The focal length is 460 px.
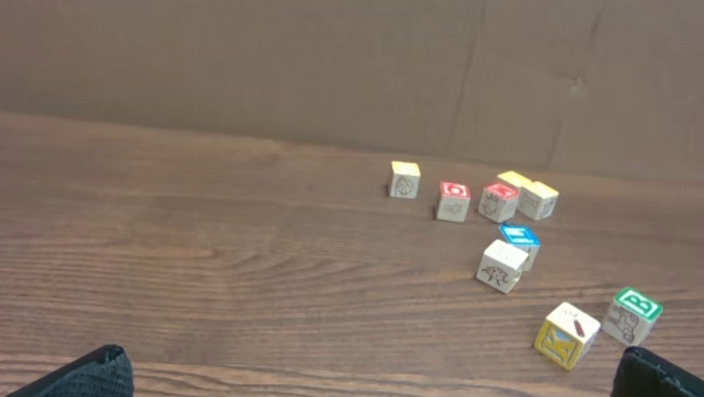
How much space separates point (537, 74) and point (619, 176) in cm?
20.7

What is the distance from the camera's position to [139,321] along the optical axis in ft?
1.035

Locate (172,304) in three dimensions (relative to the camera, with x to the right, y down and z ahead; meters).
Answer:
(-0.130, 0.076, 0.333)

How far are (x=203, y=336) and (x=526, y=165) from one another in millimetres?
500

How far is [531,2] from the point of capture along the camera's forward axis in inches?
21.32

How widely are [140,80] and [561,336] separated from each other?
558mm

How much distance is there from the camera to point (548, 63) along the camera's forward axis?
0.575 metres

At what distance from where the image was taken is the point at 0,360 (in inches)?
10.85

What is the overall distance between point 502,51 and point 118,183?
46.4 centimetres

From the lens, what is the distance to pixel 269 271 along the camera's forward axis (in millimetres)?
378

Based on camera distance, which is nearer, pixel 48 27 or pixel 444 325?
pixel 444 325

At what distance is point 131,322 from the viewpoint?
1.028ft

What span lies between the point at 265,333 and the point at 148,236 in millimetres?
153

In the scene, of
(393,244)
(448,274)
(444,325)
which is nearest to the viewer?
(444,325)

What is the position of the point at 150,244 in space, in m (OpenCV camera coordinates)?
(-0.169, 0.039, 0.390)

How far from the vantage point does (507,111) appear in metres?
0.605

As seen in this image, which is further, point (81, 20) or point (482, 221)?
point (81, 20)

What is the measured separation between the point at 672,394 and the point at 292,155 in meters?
0.528

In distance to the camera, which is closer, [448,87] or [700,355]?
[700,355]

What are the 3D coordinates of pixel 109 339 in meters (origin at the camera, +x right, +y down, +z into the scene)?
(-0.157, 0.092, 0.299)

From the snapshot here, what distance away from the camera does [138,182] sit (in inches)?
18.77

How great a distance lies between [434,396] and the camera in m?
0.289

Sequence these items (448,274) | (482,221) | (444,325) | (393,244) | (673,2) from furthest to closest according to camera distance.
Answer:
(673,2)
(482,221)
(393,244)
(448,274)
(444,325)
